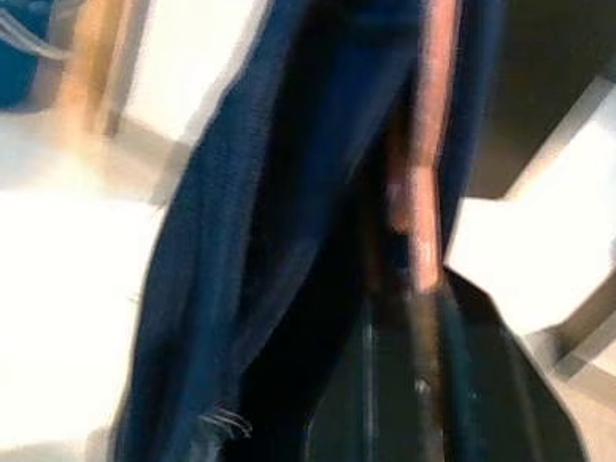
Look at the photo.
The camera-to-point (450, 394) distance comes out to 7.5 cm.
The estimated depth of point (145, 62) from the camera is 119.0 cm.
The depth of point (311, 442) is 7.8 cm.
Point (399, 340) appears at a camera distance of 8.3 cm.
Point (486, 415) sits 7.2 cm from the camera.
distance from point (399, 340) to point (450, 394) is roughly 1.1 cm
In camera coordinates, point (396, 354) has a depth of 8.1 cm.
